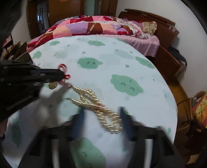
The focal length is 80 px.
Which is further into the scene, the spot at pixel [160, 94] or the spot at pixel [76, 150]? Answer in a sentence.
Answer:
Between the spot at pixel [160, 94] and the spot at pixel [76, 150], the object deeper in the scene is the spot at pixel [160, 94].
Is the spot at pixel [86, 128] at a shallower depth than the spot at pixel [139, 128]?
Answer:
No.
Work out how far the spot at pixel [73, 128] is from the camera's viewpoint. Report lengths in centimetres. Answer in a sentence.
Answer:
Looking through the camera, the spot at pixel [73, 128] is about 7.0 centimeters away.
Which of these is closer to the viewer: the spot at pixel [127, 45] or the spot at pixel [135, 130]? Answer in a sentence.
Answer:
Weighing the spot at pixel [127, 45] against the spot at pixel [135, 130] for camera distance, the nearer is the spot at pixel [135, 130].
